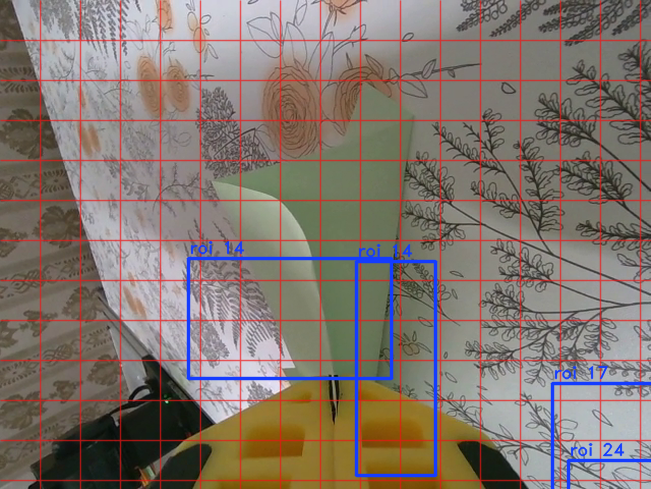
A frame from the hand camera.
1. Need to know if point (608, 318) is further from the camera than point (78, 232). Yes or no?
No.
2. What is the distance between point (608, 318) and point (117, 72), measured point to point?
Roughly 13.4 in.
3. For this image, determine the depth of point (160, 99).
Roughly 10.3 in.
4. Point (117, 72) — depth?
Roughly 11.8 in.
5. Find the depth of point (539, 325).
Roughly 4.7 in.
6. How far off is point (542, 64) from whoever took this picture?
Roughly 3.9 in.
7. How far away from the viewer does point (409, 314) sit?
Roughly 6.3 in.
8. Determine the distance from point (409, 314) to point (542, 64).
Roughly 3.8 in.
